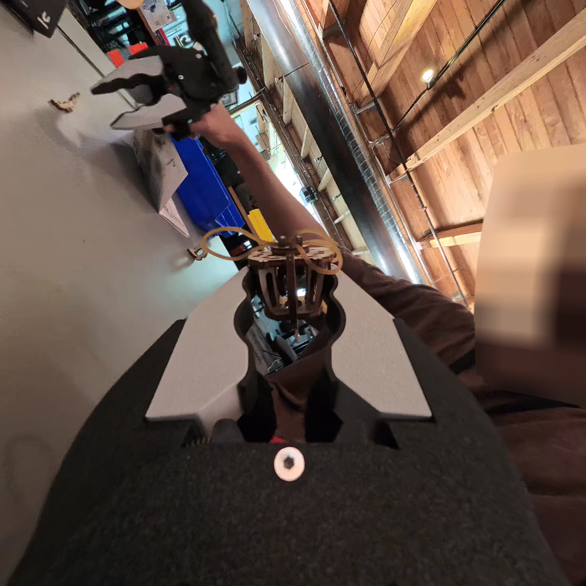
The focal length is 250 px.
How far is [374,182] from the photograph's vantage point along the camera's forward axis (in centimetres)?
384.5

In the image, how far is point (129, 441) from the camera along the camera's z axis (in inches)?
2.24

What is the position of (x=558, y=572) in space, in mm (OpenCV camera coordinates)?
(44, 46, 41)

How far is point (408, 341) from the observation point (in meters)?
0.085

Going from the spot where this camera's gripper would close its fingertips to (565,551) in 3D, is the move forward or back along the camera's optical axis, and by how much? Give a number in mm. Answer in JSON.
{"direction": "forward", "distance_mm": 33}

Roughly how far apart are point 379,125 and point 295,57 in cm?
182.6

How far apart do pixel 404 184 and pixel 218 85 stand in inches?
179.97

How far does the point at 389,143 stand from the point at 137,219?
4.756m

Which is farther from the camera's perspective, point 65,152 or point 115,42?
point 115,42

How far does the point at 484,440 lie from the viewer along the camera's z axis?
57 mm

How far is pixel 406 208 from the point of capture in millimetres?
4316

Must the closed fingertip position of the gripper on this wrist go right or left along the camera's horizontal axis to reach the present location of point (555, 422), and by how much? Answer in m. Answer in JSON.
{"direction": "right", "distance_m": 0.278}

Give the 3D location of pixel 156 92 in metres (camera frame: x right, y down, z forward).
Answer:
(-0.202, -0.297, 0.363)

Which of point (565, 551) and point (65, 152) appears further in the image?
point (65, 152)

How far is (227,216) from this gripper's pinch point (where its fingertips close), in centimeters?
72.3

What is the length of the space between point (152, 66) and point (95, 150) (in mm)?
142

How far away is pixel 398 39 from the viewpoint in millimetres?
2775

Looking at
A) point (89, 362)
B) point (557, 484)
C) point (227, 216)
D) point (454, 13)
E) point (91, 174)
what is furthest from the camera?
point (454, 13)

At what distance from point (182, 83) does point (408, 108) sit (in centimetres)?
427.8

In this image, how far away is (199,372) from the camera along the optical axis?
7.3 cm

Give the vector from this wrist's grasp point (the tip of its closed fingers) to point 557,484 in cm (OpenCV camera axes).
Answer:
(23.5, 18.5, 6.6)

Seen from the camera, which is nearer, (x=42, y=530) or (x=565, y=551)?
(x=42, y=530)

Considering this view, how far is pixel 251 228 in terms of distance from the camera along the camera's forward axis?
6.226 ft

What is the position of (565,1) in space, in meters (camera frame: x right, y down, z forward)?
(1.940, -2.077, 1.749)

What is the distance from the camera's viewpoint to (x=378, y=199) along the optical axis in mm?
3922

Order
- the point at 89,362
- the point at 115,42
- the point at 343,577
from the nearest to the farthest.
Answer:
the point at 343,577
the point at 89,362
the point at 115,42

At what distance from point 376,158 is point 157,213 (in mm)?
4255
